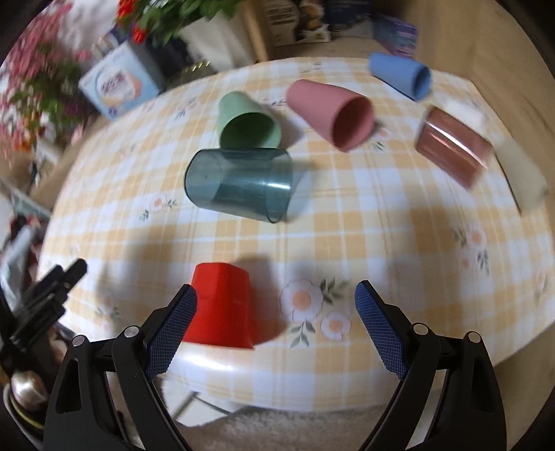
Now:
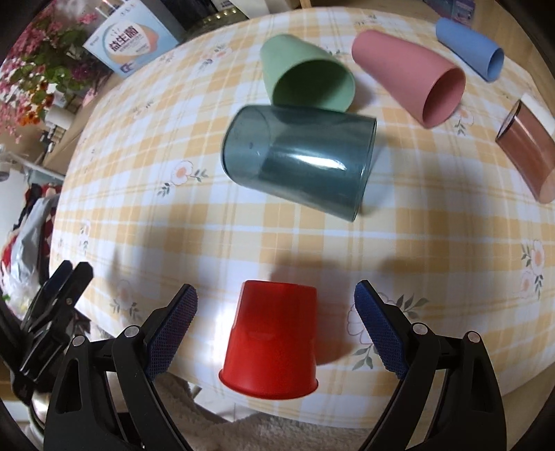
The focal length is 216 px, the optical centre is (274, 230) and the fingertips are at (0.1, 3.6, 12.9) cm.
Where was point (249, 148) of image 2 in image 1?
[204, 180]
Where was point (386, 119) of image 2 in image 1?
[310, 150]
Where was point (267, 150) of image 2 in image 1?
[218, 181]
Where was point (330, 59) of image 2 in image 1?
[258, 111]
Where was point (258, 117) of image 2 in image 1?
[210, 157]
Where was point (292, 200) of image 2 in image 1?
[236, 215]
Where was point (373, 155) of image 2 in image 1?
[295, 178]
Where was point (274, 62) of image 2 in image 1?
[223, 116]
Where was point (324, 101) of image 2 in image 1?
[262, 141]
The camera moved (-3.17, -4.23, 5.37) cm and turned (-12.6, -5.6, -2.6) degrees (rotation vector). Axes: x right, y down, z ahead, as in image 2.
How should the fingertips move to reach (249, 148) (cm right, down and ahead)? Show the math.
In image 1: (204, 180)
Lens distortion: too large to triangulate
Estimated depth ≈ 12.3 cm
Right of the camera ≈ -1.5 cm
Down from the camera ≈ -5.0 cm
Offset = (right, down, depth) - fingertips = (-1.5, -5.0, 12.3) - (0.1, 3.6, 12.9) = (-1.6, -8.6, -0.6) cm
Would the fingertips close on that exact spot? no
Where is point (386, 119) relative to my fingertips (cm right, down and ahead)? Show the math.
In image 1: (310, 150)
Lens distortion: too large to triangulate
Estimated depth ≈ 16.0 cm
Right of the camera ≈ 10.4 cm
Down from the camera ≈ -10.3 cm
Offset = (right, down, depth) - fingertips = (10.4, -10.3, 16.0) - (0.1, 3.6, 12.9) = (10.3, -13.9, 3.1) cm
Would the fingertips close on that exact spot? no
